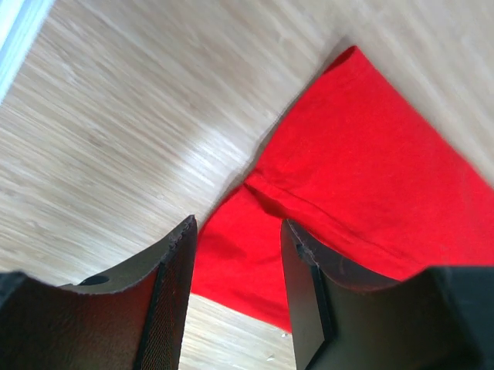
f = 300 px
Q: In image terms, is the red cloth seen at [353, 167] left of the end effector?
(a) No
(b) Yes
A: (a) No
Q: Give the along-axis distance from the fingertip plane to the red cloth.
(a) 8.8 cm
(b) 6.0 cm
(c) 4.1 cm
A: (a) 8.8 cm
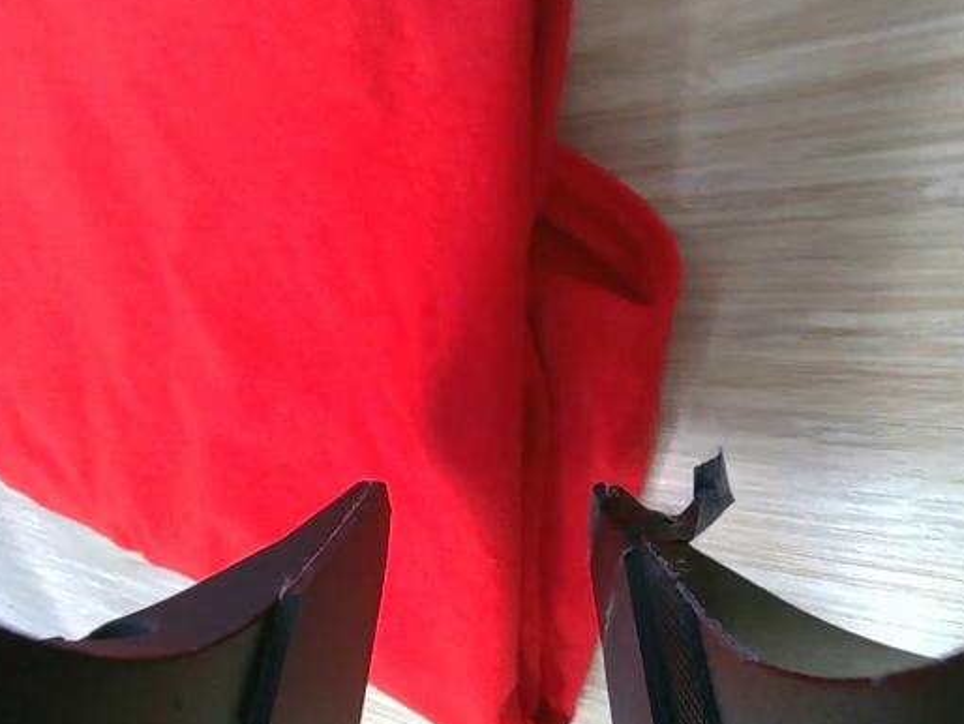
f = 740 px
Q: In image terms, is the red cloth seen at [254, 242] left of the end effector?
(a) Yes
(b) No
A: (a) Yes
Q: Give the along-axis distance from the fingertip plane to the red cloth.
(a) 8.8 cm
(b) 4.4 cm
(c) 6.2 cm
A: (c) 6.2 cm
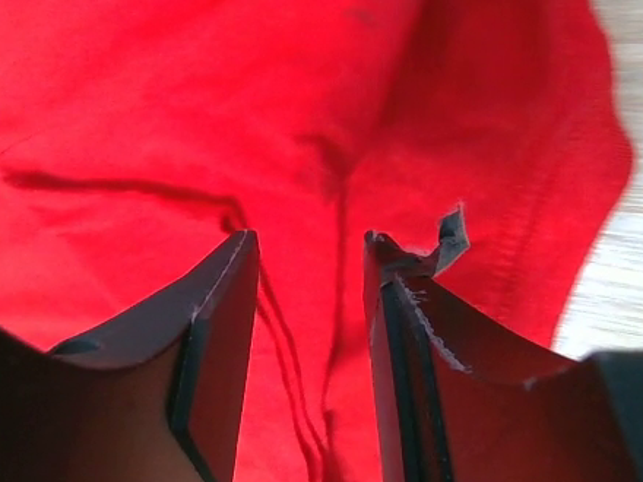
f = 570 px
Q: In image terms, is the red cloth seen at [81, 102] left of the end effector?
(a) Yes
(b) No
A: (a) Yes
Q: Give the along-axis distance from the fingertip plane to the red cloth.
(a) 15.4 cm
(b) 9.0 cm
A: (b) 9.0 cm
